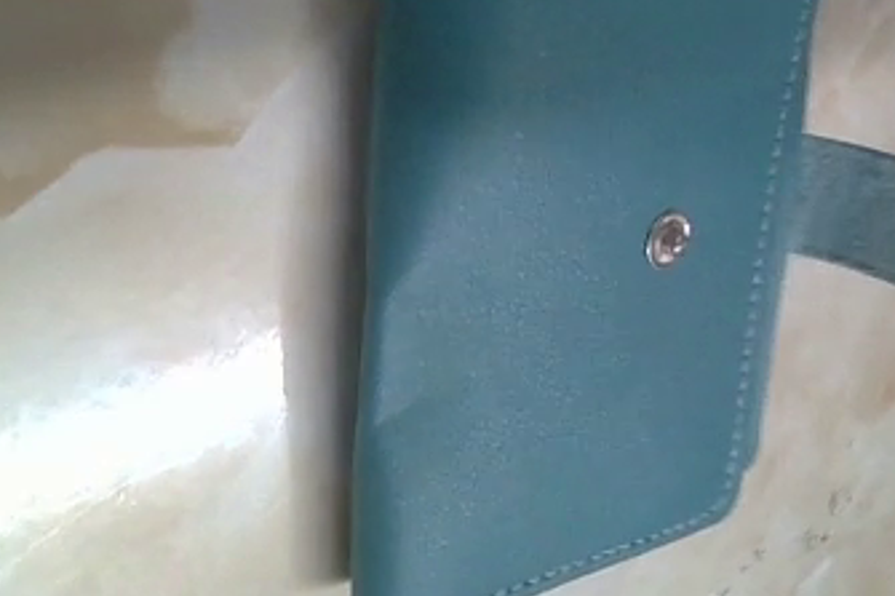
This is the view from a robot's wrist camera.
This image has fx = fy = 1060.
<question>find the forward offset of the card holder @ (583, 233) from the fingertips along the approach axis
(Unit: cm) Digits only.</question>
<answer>5.3</answer>
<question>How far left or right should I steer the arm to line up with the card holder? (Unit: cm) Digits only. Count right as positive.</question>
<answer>1.2</answer>
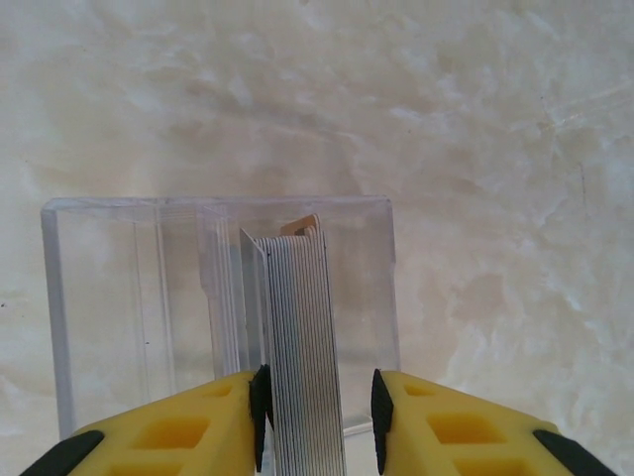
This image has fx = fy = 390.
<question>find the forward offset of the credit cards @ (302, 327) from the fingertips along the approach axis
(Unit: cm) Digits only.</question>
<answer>0.8</answer>
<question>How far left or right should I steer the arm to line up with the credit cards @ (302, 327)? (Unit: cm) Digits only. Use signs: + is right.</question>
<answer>-0.4</answer>
